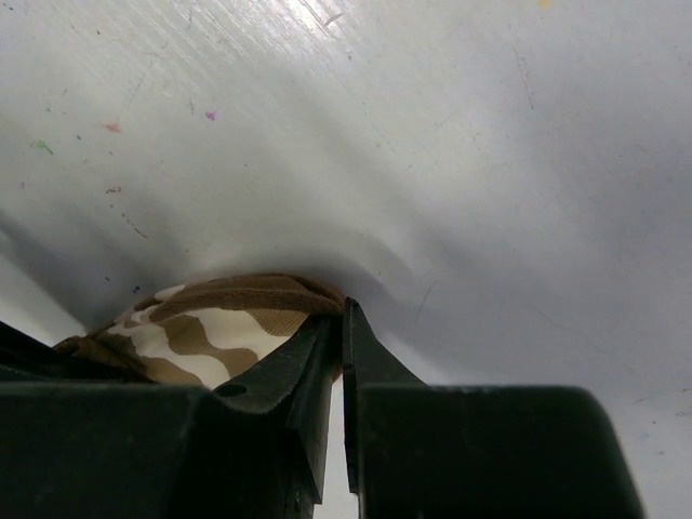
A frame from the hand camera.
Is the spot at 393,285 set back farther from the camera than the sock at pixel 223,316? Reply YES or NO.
NO
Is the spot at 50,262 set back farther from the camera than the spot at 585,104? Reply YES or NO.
YES
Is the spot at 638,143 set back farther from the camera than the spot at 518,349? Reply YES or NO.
NO
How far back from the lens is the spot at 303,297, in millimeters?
It's about 149 mm away.
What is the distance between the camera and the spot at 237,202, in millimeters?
146 mm, roughly.
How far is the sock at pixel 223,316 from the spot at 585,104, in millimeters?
Roughly 144 mm.
